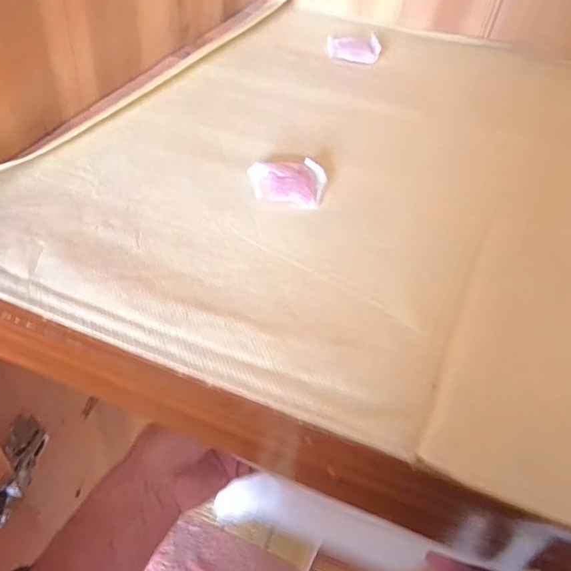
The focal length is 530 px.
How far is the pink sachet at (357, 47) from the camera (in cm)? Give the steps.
Opposite edges: (326, 52), (381, 48)
Actual size ≈ 4.6 cm
Size in the image = √((381 − 326)² + (52 − 48)²) = 55 px
Distance from the camera = focal length × actual size ÷ size in the image = 530 × 4.6 ÷ 55 = 44.3 cm
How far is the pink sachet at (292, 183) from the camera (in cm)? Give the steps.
Opposite edges: (250, 182), (327, 182)
Actual size ≈ 4.3 cm
Size in the image = 327 − 250 = 77 px
Distance from the camera = focal length × actual size ÷ size in the image = 530 × 4.3 ÷ 77 = 29.6 cm
